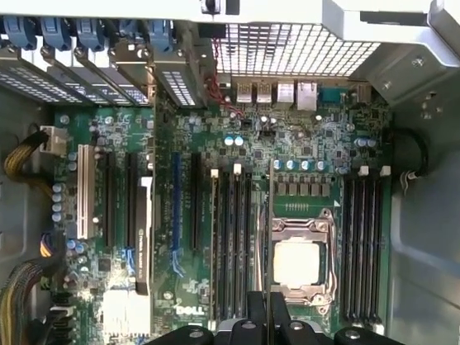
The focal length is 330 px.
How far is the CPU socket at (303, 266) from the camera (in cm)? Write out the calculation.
Real size ~ 8.2 cm
Endpoints: (303, 219), (303, 304)
Size in pixels = 304 - 219 = 85 px
Distance from the camera = focal length * real size / size in pixels = 330 * 8.2 / 85 = 31.8 cm
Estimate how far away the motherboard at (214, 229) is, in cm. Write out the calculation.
Real size ~ 30.7 cm
Endpoints: (64, 231), (388, 227)
Size in pixels = sqrt((388 - 64)**2 + (231 - 227)**2) = 324 px
Distance from the camera = focal length * real size / size in pixels = 330 * 30.7 / 324 = 31.3 cm
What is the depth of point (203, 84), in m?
0.27
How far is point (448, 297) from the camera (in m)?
0.22
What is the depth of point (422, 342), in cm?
25.4
